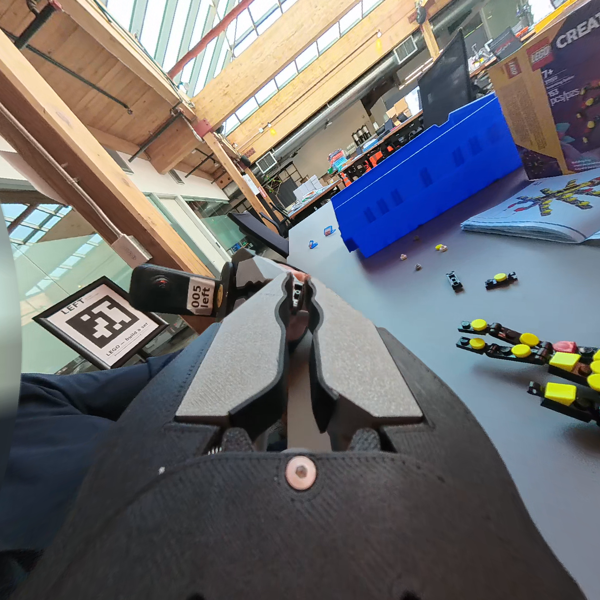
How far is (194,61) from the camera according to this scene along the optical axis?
4.637 meters

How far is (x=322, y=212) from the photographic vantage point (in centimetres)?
153.1

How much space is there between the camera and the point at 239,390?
7.0 cm

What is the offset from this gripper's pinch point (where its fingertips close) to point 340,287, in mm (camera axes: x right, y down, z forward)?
(67, -7, 265)

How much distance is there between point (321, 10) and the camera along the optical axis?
4.303 metres

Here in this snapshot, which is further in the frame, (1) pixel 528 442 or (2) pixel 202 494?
(1) pixel 528 442

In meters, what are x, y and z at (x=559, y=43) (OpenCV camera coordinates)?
(0.218, -0.215, 0.211)

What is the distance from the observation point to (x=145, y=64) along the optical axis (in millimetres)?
3135

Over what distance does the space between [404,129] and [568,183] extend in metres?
4.028

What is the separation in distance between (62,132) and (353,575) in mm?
1280

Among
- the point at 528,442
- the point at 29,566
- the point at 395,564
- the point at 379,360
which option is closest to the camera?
the point at 395,564

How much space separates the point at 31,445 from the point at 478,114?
2.206 ft

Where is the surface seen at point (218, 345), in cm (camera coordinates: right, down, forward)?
(-2.8, 1.5, 8.6)

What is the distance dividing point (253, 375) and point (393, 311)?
22.9cm

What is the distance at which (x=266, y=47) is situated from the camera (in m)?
4.467

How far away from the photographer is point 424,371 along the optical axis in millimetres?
77

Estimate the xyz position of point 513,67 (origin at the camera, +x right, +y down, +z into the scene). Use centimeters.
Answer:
(21.3, -23.2, 25.1)

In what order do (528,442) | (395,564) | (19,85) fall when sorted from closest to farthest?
(395,564) < (528,442) < (19,85)

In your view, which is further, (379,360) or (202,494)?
(379,360)

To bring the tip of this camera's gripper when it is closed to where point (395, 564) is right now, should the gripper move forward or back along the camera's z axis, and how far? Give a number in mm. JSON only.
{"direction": "back", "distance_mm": 114}

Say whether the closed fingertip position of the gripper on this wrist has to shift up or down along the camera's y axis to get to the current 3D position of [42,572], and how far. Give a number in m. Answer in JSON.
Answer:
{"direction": "down", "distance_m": 0.058}

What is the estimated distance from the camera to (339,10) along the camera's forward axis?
14.120 ft

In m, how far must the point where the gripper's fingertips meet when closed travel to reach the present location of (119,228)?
1.079

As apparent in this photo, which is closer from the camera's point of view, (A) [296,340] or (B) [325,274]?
(A) [296,340]

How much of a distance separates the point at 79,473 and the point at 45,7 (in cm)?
325.2

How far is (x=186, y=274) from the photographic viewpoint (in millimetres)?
264

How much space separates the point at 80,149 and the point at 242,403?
1.211 meters
